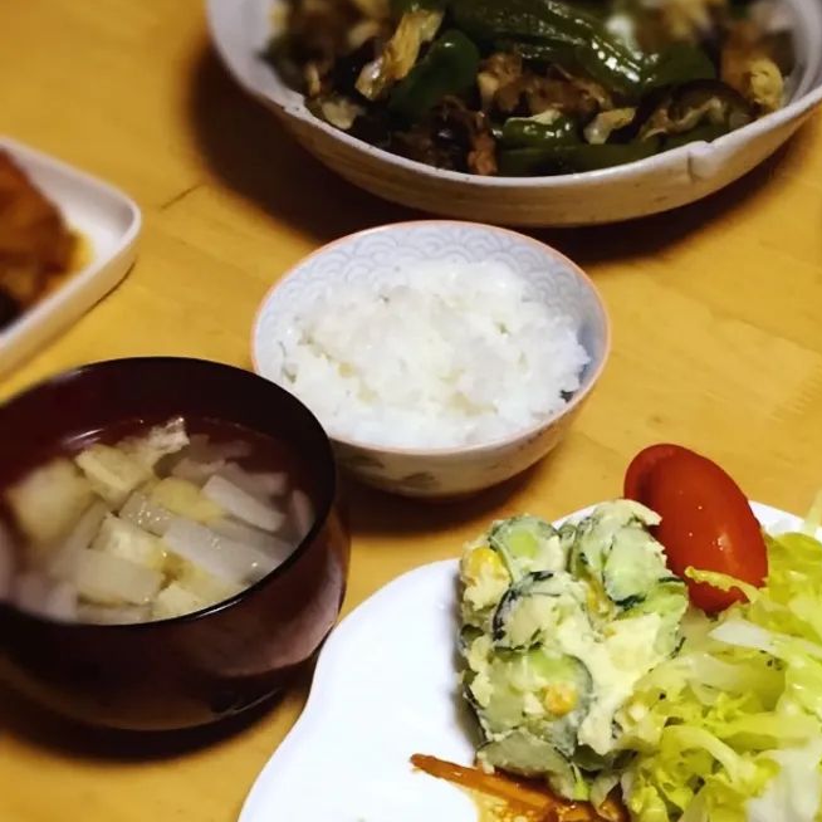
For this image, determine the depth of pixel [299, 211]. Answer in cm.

Estimated at 66.9 cm.

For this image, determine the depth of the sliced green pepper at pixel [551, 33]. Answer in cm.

Estimated at 64.6 cm.

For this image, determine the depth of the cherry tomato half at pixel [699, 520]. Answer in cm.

Estimated at 51.8 cm.

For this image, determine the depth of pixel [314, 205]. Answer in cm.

Estimated at 67.1 cm.

